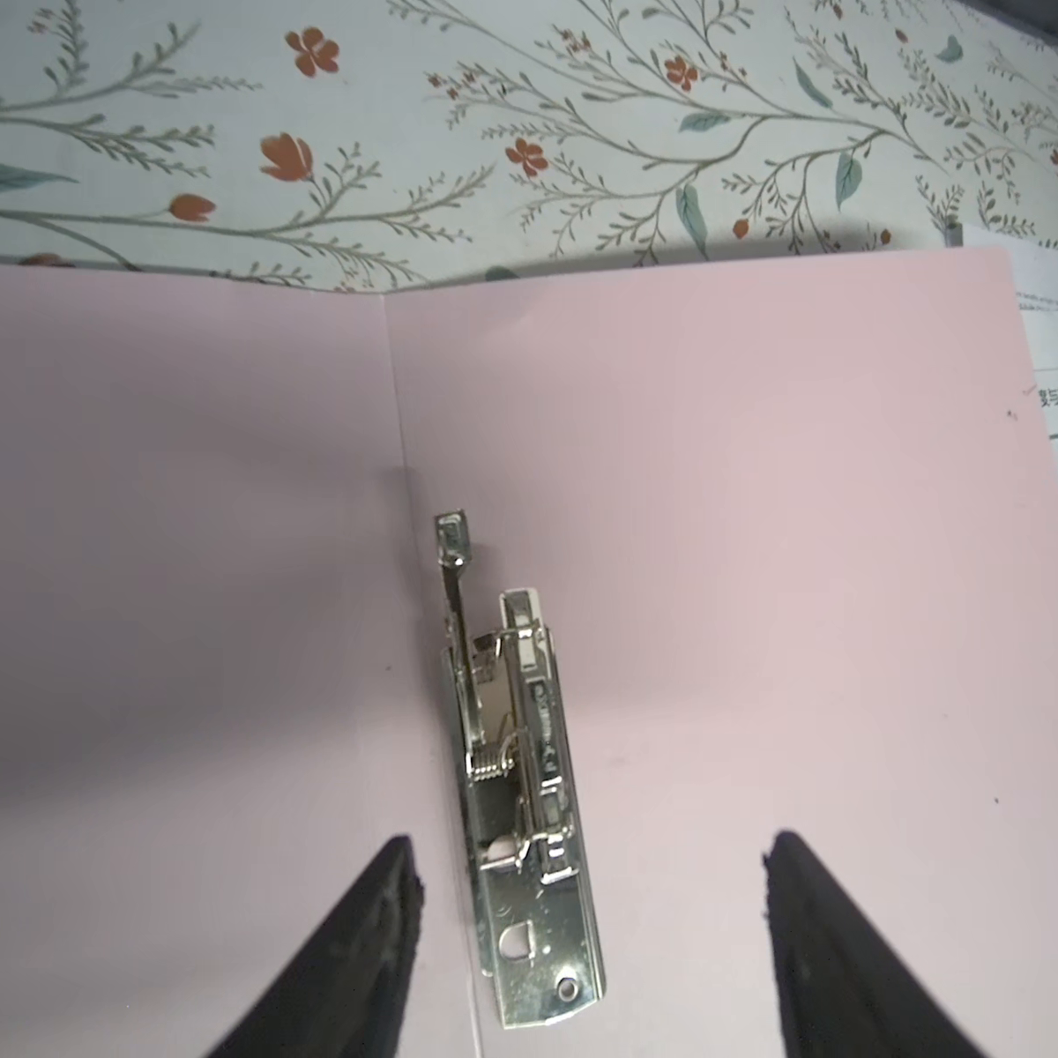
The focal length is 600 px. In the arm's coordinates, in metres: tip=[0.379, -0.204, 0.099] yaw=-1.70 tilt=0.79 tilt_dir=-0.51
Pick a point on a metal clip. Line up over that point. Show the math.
Metal clip: at (540, 949)
Going straight down, the gripper lands at: (486, 797)
Gap right in the picture ~ 0.017 m
Gap up in the picture ~ -0.039 m
Picture right, in the arm's axes = (cos(yaw), sin(yaw)) = (cos(-1.70), sin(-1.70)) = (-0.129, -0.992)
Picture up, in the arm's axes = (-sin(yaw), cos(yaw)) = (0.992, -0.129)
Move = gap right * picture right + gap up * picture up = 0.017 * (-0.129, -0.992) + (-0.039) * (0.992, -0.129) = (-0.041, -0.012) m
Target = tip + move = (0.379, -0.204) + (-0.041, -0.012) = (0.338, -0.216) m
Distance to move = sqrt((-0.041)**2 + (-0.012)**2) = 0.043 m
Lined up before the move (within 0.02 m)? 0.043 >= 0.02, so no
